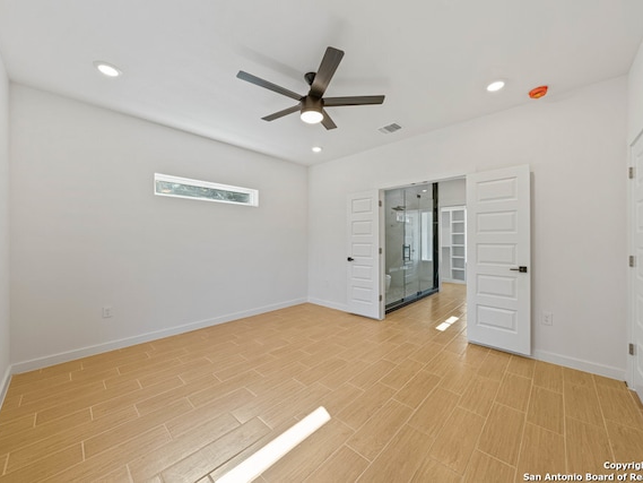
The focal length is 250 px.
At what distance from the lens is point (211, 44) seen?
1.99 metres

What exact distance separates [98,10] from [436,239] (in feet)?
21.5

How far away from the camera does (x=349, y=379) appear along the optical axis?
7.84 feet

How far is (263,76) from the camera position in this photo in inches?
93.5

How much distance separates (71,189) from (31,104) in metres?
0.86

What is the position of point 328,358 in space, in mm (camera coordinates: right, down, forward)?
(72, 1293, 2825)

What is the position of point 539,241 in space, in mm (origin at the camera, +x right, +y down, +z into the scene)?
(2357, 0, 2781)

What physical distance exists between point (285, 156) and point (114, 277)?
3176 millimetres

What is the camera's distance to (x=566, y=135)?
2635 mm

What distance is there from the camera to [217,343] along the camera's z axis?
10.6 ft

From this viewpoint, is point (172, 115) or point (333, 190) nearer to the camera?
point (172, 115)

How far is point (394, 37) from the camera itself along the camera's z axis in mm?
1941

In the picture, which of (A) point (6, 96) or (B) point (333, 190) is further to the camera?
(B) point (333, 190)

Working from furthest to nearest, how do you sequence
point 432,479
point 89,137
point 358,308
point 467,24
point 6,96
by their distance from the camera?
point 358,308, point 89,137, point 6,96, point 467,24, point 432,479

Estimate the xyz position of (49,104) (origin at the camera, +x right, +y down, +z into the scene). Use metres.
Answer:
(-2.84, -1.42, 2.61)

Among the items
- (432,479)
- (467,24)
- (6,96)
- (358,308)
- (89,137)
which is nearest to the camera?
(432,479)

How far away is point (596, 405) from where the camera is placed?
78.6 inches

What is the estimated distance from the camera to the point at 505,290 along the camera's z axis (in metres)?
2.92

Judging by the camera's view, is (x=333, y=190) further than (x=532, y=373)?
Yes

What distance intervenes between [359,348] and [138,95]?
147 inches

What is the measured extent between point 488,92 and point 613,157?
128 centimetres

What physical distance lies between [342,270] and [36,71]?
440 cm

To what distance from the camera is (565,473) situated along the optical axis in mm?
1437
